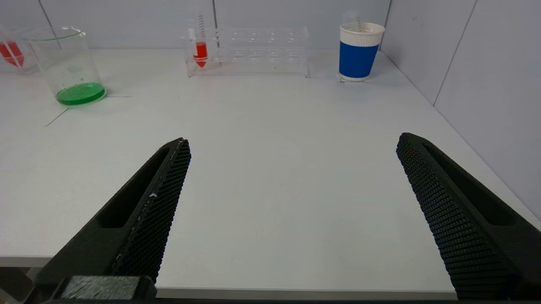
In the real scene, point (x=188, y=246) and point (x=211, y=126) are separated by 19.7 centimeters, point to point.
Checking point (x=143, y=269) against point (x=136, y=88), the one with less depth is point (x=143, y=269).
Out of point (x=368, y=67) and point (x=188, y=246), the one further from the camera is point (x=368, y=67).
